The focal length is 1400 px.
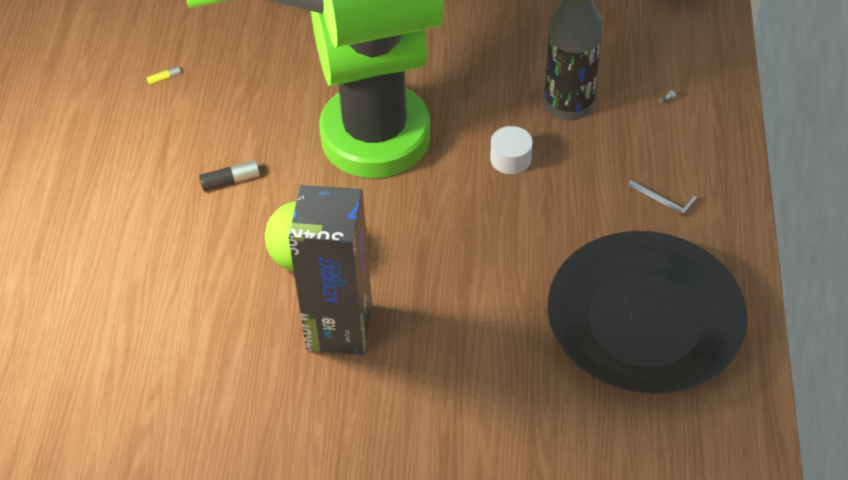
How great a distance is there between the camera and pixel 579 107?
5.682 ft

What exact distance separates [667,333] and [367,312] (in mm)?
332

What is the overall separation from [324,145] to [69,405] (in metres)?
0.438

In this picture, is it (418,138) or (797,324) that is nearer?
(418,138)

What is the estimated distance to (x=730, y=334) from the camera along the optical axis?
1.526 m

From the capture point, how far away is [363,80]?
1.600 metres

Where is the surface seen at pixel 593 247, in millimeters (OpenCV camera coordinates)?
(194, 9, 1598)

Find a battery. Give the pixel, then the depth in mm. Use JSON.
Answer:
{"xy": [229, 175], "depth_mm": 1680}

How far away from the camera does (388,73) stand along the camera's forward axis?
1600 mm

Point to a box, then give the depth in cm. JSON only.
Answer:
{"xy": [331, 268], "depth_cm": 141.7}

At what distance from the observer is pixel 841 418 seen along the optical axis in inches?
76.63

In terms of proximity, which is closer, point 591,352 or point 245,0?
point 591,352

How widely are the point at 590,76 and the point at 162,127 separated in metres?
0.536

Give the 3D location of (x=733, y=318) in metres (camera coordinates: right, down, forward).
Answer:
(0.340, 0.086, 1.538)

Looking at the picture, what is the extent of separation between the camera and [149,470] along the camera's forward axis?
4.787 feet

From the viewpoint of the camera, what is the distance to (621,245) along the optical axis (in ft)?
5.261

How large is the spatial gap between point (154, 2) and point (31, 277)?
469 millimetres

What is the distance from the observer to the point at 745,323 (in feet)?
5.010

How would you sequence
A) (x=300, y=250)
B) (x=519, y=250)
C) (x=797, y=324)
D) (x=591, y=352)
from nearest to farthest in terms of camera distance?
(x=300, y=250)
(x=591, y=352)
(x=519, y=250)
(x=797, y=324)
